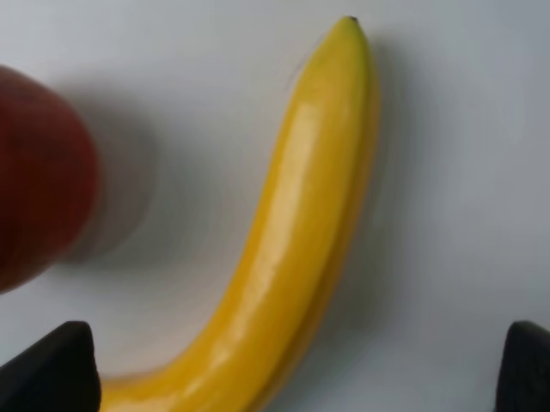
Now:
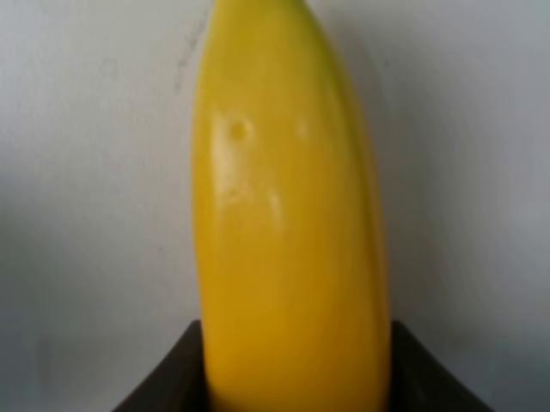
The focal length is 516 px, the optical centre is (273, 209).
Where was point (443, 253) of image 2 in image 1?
[416, 207]
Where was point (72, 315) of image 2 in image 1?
[198, 209]
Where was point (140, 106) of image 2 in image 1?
[255, 98]
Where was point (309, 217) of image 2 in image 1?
[335, 159]
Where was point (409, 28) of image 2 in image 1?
[412, 73]
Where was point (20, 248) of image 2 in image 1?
[177, 167]
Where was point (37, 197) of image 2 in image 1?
[192, 140]
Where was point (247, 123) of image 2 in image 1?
[312, 110]
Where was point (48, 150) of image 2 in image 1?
[202, 115]
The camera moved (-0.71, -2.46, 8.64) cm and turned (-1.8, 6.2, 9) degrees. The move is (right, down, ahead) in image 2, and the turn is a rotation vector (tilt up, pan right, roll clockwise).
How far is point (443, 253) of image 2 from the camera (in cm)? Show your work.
Match in image 1: (416, 207)
Lens distortion: small
With the camera's turn undone = (416, 207) rotated by (1.8, -6.2, -9) degrees = (354, 174)
Disparity in x = 354 - 443 = -89 px
Pixels from centre = 354 - 273 = 81 px
Depth = (focal length × move right - pixels from centre × move ahead) / disparity = (516 × (-0.71) - 81 × 8.64) / (-89) = (-366.36 - 699.84) / (-89) = -1066.2 / (-89) = 12.0 cm
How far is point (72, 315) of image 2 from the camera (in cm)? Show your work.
Match in image 1: (198, 209)
Lens distortion: small
With the camera's turn undone = (198, 209) rotated by (1.8, -6.2, -9) degrees = (140, 209)
Disparity in y = 209 - 315 = -106 px
Pixels from centre = 209 - 209 = 0 px
Depth = (focal length × move down - pixels from centre × move ahead) / disparity = (516 × (-2.46) - 0 × 8.64) / (-106) = (-1269.36 - 0) / (-106) = -1269.36 / (-106) = 12.0 cm
